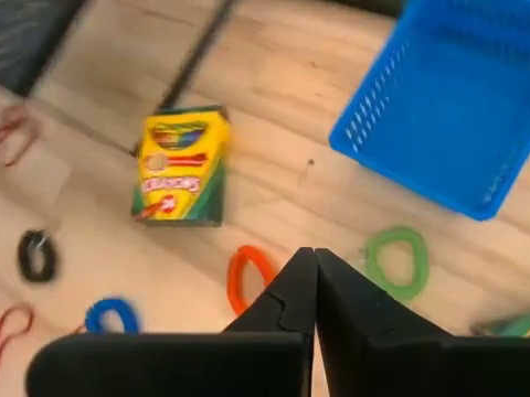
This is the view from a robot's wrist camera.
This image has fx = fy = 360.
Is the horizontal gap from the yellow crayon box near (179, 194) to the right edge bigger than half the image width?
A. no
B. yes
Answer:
B
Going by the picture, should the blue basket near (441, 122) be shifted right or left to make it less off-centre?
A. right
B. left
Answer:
B
